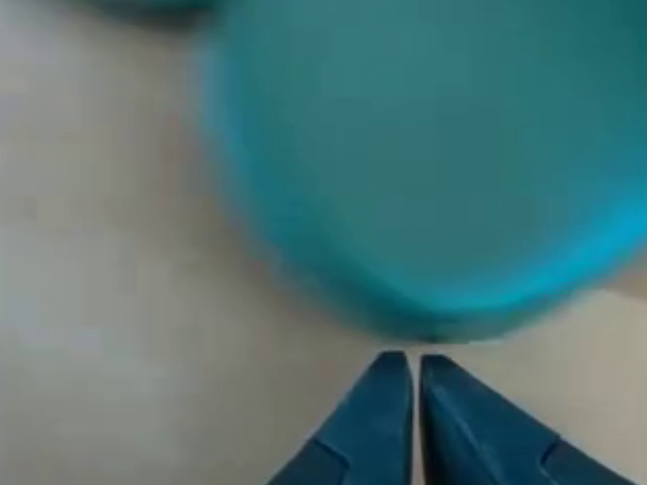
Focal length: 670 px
estimated 3D distance, point column 249, row 123 to point column 98, row 218: 1.2 inches
direct distance point column 11, row 430–point column 283, row 434: 1.7 inches
point column 11, row 430 distance from viewpoint: 4.4 inches
point column 249, row 123 depth (from camera): 4.9 inches
d(point column 444, row 332, point column 189, row 197): 2.1 inches
point column 98, row 218 camera range: 4.8 inches
distance from camera to point column 189, row 197: 4.9 inches
